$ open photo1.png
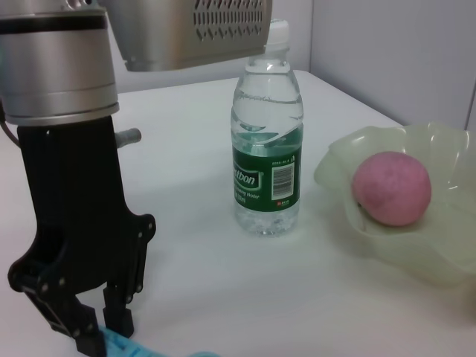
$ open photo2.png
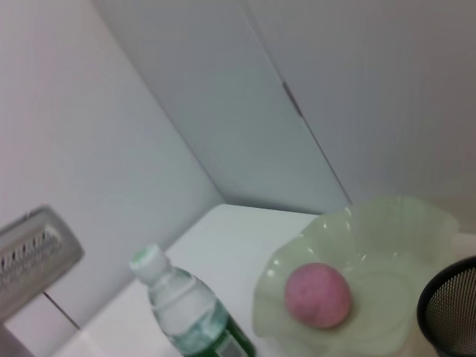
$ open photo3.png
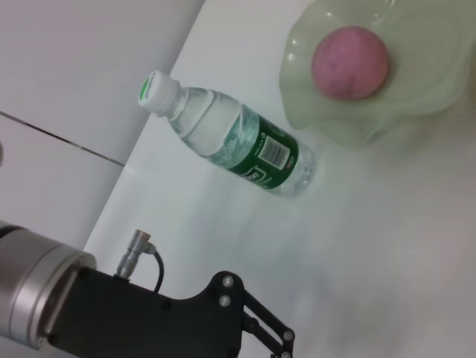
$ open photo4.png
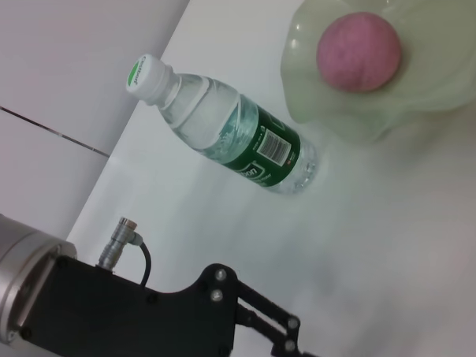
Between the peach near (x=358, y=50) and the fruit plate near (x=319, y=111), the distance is 2 in.
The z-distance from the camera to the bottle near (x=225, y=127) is 15 in.
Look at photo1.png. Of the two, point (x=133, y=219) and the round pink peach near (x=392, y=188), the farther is the round pink peach near (x=392, y=188).
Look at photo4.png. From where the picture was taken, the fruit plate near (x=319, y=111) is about 15 in away.
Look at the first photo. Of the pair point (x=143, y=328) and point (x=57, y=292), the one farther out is point (x=143, y=328).
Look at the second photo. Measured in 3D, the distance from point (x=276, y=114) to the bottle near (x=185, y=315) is 11 in.
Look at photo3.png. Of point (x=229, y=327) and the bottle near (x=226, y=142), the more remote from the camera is the bottle near (x=226, y=142).
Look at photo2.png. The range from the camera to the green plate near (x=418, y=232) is 18 in.
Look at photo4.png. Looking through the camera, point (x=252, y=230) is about 18 in away.
